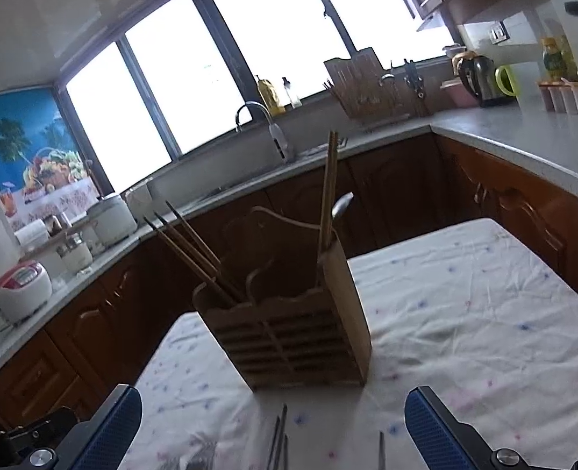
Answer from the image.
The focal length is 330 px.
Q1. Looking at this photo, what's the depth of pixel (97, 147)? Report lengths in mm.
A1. I'd estimate 1961 millimeters.

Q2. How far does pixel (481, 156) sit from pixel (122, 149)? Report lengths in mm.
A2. Roughly 2033 millimeters in a straight line.

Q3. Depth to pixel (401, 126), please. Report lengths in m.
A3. The camera is 1.178 meters from pixel (401, 126).

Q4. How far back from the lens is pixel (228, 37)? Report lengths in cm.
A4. It's about 159.5 centimeters away.

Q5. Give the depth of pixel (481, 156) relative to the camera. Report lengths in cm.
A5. I'd estimate 62.9 centimeters.

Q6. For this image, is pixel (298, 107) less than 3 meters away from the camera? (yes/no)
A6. Yes

